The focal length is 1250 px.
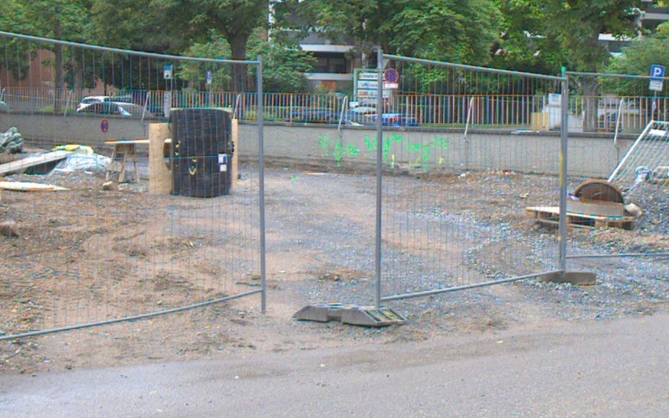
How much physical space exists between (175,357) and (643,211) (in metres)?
10.4

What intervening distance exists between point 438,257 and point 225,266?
102 inches

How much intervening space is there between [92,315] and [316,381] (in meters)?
2.71

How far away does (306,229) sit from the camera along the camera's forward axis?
17119mm

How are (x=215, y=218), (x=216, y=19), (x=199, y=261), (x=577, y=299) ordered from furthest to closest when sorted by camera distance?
1. (x=216, y=19)
2. (x=215, y=218)
3. (x=199, y=261)
4. (x=577, y=299)

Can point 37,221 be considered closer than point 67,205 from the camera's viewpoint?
Yes

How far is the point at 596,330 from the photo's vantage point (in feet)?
31.4

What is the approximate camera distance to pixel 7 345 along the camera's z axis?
27.2 feet

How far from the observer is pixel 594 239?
51.5 feet

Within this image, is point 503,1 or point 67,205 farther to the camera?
point 503,1

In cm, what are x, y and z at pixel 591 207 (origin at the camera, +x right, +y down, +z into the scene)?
(333, -2, 1640)

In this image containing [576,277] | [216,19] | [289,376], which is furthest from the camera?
[216,19]

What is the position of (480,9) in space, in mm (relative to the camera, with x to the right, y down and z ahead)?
(6571, -8543, 56074)

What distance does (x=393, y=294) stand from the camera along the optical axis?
1156 cm

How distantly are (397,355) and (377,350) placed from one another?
185 mm

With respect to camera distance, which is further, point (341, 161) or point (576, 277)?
point (341, 161)

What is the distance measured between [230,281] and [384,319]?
299cm

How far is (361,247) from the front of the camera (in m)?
15.0

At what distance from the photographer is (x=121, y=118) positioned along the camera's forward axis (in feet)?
125

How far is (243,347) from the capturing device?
8.51 meters

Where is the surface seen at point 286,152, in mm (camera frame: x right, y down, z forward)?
(-1275, -1420, 33090)

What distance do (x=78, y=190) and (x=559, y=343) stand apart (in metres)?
14.6

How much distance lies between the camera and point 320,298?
11.3 m
